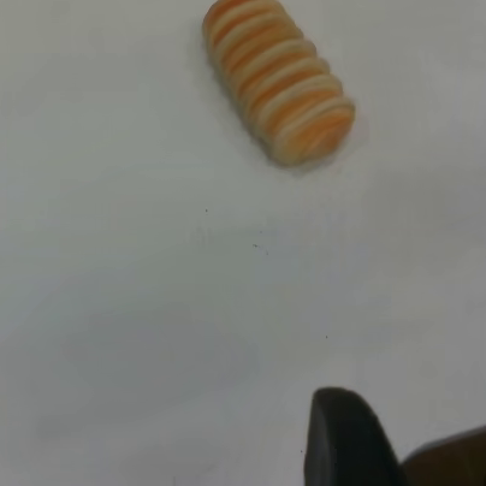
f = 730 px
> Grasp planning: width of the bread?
6.5 cm, roughly.
